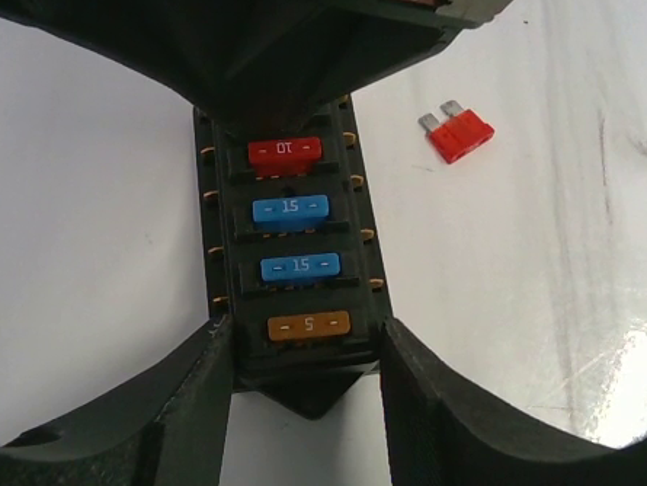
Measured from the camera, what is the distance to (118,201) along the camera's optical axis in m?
0.18

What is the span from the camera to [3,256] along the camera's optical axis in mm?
169

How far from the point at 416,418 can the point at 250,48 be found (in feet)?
0.24

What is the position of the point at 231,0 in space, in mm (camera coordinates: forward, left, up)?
(94, 15, 40)

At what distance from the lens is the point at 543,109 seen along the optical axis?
19.8 cm

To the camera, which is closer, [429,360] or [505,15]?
[429,360]

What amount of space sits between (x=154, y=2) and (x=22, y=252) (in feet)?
0.36

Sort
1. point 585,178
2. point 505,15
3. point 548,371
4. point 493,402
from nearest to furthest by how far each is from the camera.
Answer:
point 493,402 < point 548,371 < point 585,178 < point 505,15

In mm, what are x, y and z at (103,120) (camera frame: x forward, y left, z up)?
(186, 73, 41)

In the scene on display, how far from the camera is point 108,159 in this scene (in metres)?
0.18

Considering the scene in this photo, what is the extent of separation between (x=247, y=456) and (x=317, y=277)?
57 mm

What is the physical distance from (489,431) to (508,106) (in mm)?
150

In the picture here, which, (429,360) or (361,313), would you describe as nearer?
(429,360)

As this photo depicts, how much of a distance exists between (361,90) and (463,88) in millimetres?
35

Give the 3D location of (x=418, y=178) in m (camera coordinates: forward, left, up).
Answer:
(0.186, -0.030, 0.021)

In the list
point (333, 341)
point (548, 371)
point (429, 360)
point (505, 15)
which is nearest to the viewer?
point (429, 360)

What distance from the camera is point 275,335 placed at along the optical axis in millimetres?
130

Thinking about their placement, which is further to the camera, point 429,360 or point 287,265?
point 287,265

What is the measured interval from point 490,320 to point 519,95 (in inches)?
3.21

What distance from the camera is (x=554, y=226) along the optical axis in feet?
0.60

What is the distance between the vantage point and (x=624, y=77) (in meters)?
0.20

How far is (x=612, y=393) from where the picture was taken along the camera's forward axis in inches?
6.53

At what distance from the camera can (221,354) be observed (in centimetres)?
11.8
